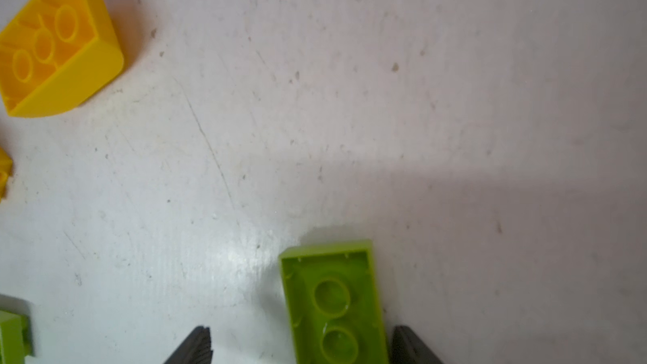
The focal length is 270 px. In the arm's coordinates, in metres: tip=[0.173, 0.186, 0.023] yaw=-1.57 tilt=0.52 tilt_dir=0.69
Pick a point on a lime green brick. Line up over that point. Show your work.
Lime green brick: at (334, 336)
Spot straight below the gripper: (294, 341)
Gap right in the picture ≈ 0.013 m
Gap up in the picture ≈ 0.003 m
Picture right, in the arm's axes = (cos(yaw), sin(yaw)) = (cos(-1.57), sin(-1.57)) = (0.001, -1.000)
Picture up, in the arm's axes = (-sin(yaw), cos(yaw)) = (1.000, 0.001)
Move = gap right × picture right + gap up × picture up = 0.013 × (0.001, -1.000) + 0.003 × (1.000, 0.001) = (0.003, -0.013) m
Target = tip + move = (0.173, 0.186) + (0.003, -0.013) = (0.176, 0.173) m
Length of the move = √(0.003² + (-0.013)²) = 0.013 m
Lined up before the move (within 0.02 m)? 0.013 < 0.02, so yes
